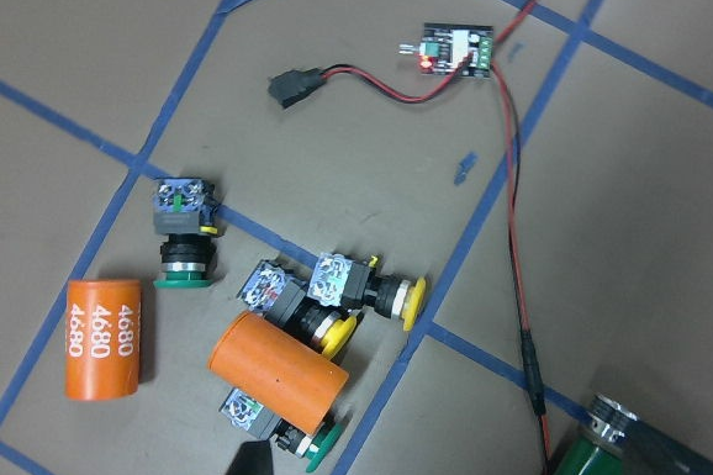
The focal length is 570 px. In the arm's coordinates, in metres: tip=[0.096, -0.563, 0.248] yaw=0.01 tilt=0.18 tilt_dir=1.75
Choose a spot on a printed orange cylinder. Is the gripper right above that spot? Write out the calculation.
Printed orange cylinder: at (103, 307)
Spot straight below the gripper: (430, 347)
Error right in the image: about -0.220 m
Error up in the image: about 0.034 m
Image right, in the arm's axes = (cos(yaw), sin(yaw)) = (cos(0.01), sin(0.01)) = (1.000, 0.010)
Image up, in the arm's axes = (-sin(yaw), cos(yaw)) = (-0.010, 1.000)
Move = error right * image right + error up * image up = -0.220 * (1.000, 0.010) + 0.034 * (-0.010, 1.000) = (-0.220, 0.032) m
Target = tip + move = (0.096, -0.563) + (-0.220, 0.032) = (-0.124, -0.531) m
Length of the move = sqrt((-0.220)^2 + 0.032^2) = 0.222 m
Lined up (within 0.02 m)? 0.222 >= 0.02, so no
